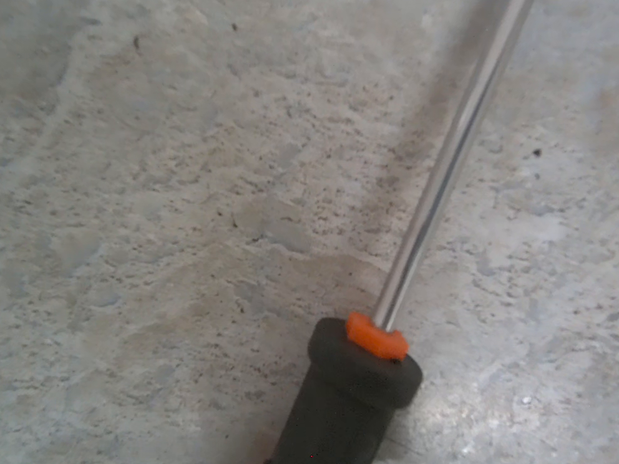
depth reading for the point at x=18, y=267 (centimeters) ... 10
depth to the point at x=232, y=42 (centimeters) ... 9
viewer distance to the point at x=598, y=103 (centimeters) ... 9
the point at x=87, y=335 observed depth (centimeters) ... 10
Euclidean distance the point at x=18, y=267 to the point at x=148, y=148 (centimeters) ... 4
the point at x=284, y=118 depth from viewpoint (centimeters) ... 9
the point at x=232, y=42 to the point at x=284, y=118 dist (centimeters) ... 2
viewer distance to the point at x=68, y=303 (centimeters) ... 10
